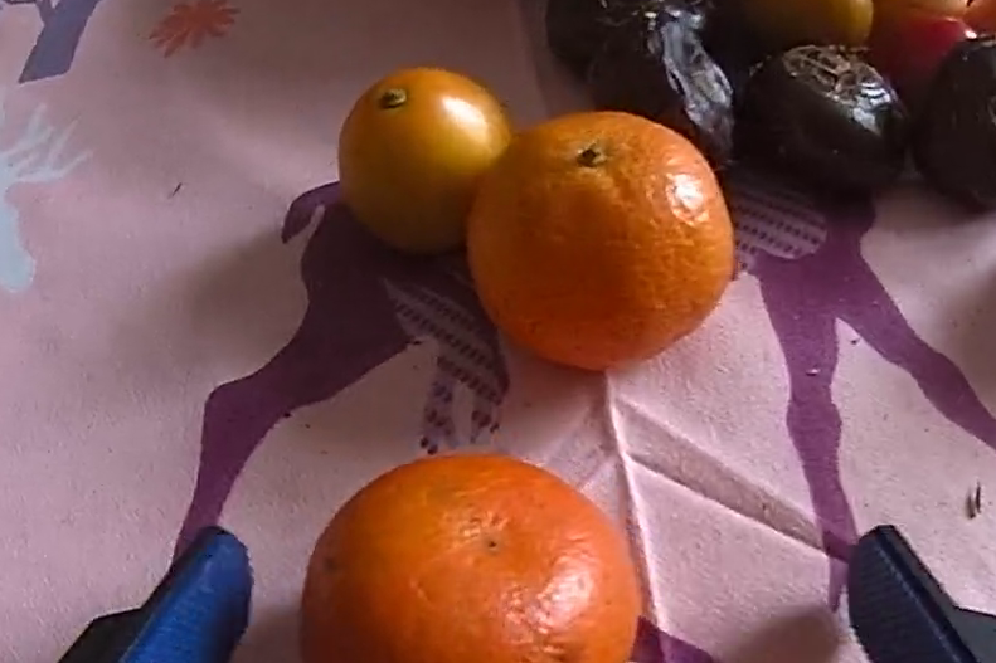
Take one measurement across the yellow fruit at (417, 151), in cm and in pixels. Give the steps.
True size ≈ 3.6 cm
Endpoints: (378, 238), (454, 72)
Size in the image = √((454 - 378)² + (238 - 72)²) = 183 px
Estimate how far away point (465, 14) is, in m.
0.216
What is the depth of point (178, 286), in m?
0.162
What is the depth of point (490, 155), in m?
0.142
